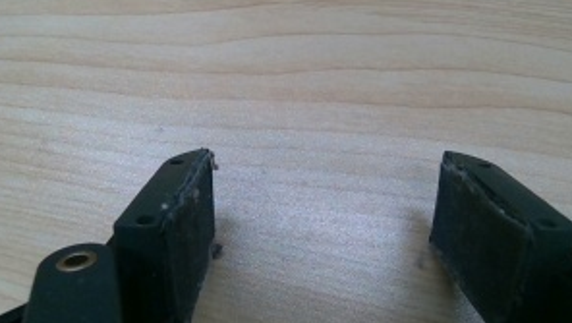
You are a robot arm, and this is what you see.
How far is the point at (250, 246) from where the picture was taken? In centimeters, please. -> Roughly 10.6 cm.
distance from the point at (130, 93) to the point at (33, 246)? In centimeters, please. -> Roughly 5.1 cm.
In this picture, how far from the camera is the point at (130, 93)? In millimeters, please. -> Roughly 131 mm.
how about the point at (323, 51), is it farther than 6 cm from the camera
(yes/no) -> Yes.
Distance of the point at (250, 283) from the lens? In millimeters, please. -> Roughly 102 mm.
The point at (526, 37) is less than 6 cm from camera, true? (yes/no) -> No.
